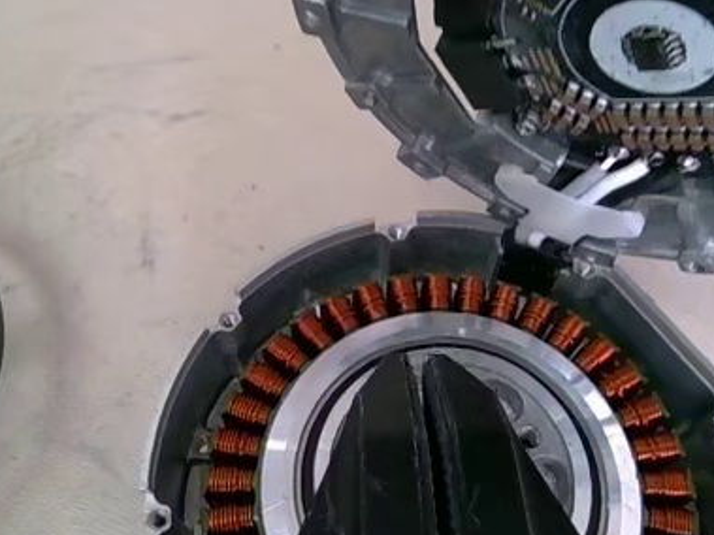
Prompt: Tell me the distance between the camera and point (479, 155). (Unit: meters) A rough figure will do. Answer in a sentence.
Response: The distance between the lens and point (479, 155) is 0.12 m.

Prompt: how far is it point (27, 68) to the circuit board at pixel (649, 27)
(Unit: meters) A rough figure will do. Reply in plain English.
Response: Straight-line distance, point (27, 68) to the circuit board at pixel (649, 27): 0.16 m.

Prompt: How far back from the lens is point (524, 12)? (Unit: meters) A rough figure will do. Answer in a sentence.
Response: The range from the camera to point (524, 12) is 0.09 m.

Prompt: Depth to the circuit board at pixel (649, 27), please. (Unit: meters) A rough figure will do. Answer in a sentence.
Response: The distance from the camera to the circuit board at pixel (649, 27) comes out to 0.09 m.

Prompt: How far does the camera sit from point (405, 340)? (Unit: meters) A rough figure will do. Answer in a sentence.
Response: Relative to the camera, point (405, 340) sits at a depth of 0.12 m.

